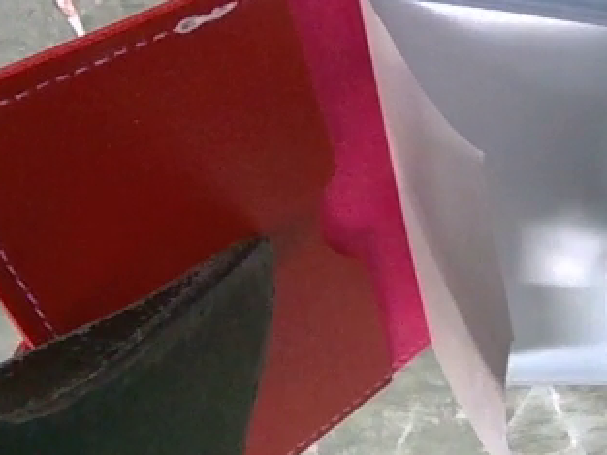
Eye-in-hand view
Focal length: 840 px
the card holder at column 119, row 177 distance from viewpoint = 5.2 inches
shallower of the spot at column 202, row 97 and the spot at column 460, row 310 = the spot at column 202, row 97
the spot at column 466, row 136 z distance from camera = 5.5 inches
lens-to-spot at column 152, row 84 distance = 5.1 inches
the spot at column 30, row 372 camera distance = 3.7 inches
